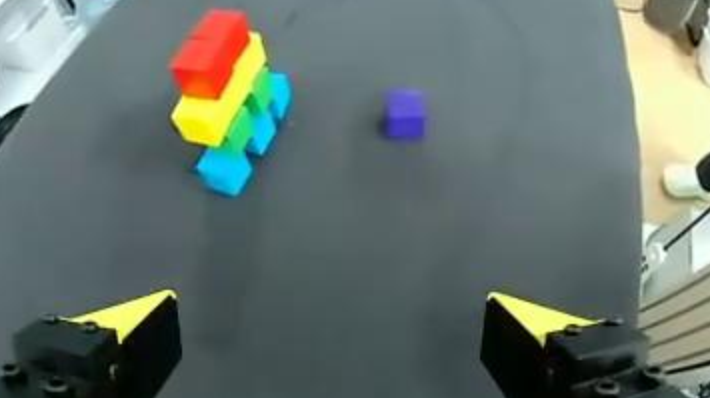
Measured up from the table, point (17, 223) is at zero centimetres.
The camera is twenty-nine centimetres above the table.
